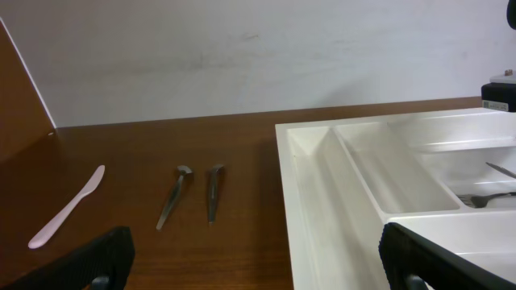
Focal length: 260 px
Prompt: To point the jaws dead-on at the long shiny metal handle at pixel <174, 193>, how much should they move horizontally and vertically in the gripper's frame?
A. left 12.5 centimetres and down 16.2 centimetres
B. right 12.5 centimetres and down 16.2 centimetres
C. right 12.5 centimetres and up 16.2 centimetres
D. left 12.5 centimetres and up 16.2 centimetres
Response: A

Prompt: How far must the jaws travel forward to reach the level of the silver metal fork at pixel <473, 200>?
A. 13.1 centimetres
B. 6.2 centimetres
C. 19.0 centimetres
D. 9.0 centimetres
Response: C

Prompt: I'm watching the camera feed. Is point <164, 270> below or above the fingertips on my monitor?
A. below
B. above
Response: A

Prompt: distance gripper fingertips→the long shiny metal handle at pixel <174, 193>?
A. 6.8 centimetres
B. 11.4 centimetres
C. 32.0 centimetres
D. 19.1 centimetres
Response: C

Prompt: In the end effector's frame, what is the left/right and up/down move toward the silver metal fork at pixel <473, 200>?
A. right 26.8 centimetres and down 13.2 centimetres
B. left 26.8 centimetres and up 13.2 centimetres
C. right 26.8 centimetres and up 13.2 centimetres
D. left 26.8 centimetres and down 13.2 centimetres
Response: A

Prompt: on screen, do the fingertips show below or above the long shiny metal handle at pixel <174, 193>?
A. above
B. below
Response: B

